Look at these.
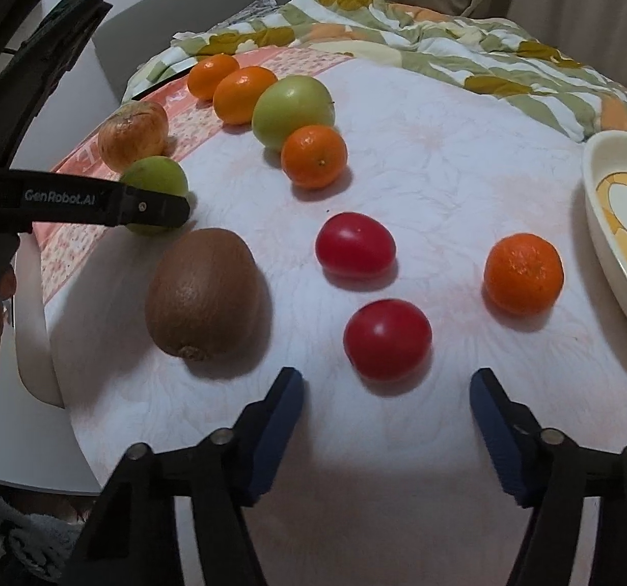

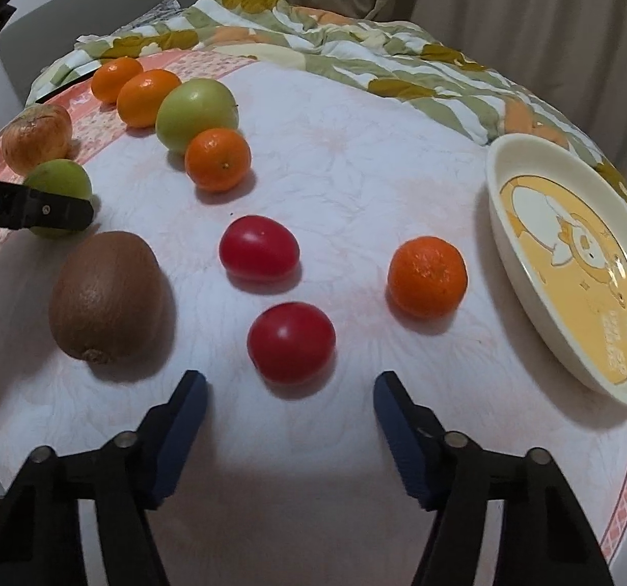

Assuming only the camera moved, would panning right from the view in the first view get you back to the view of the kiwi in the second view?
yes

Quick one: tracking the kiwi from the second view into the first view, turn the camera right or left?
right

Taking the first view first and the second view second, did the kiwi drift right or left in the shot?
left

